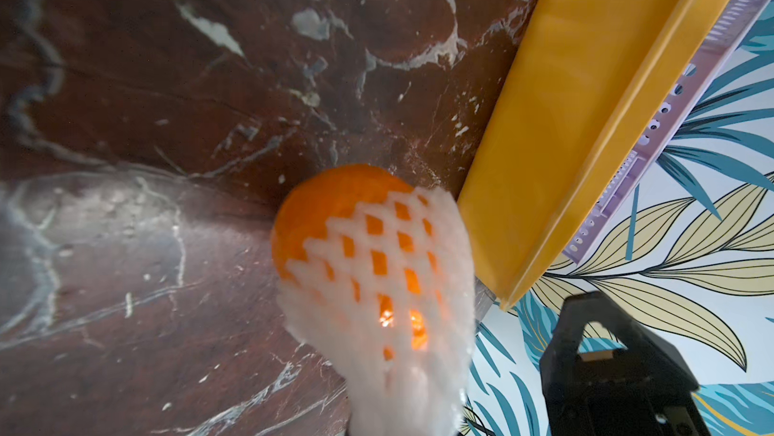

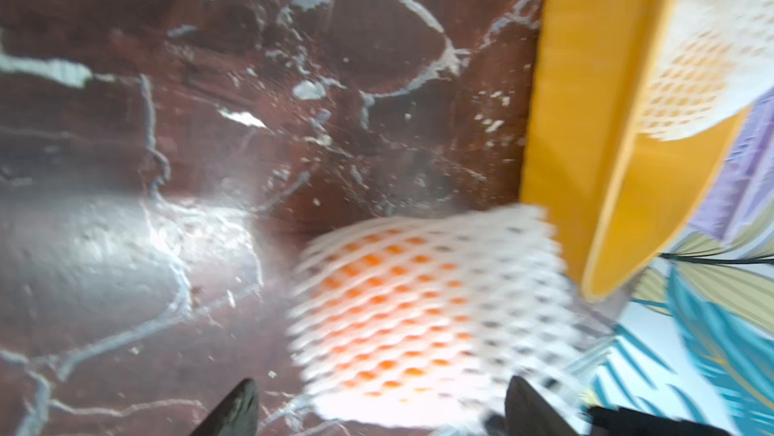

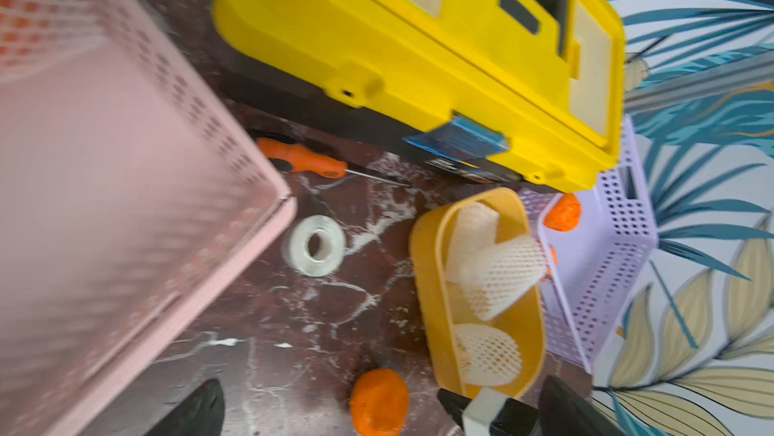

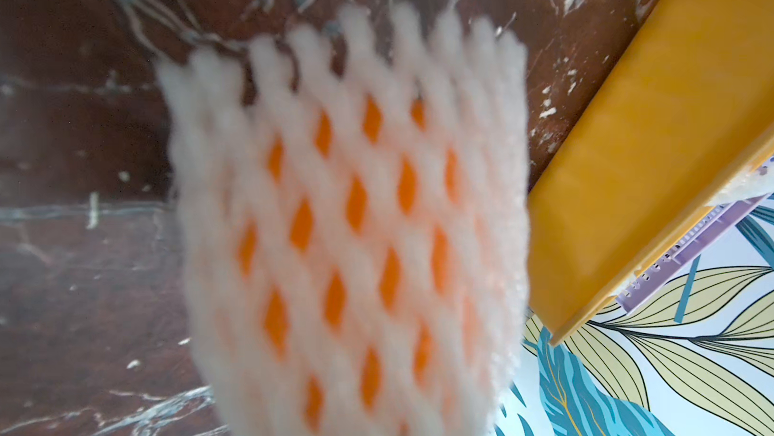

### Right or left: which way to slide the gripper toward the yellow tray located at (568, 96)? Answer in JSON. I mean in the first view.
{"estimate": "right"}

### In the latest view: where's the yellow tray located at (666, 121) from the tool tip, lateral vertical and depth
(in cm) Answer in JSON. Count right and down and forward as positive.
{"right_cm": 12.0, "down_cm": -5.8, "forward_cm": 7.2}

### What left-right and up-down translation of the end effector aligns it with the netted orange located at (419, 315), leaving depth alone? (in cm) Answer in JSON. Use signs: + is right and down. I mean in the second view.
{"right_cm": 1.3, "down_cm": -0.6}

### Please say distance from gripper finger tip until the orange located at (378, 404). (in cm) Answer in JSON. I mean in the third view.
{"estimate_cm": 26.1}

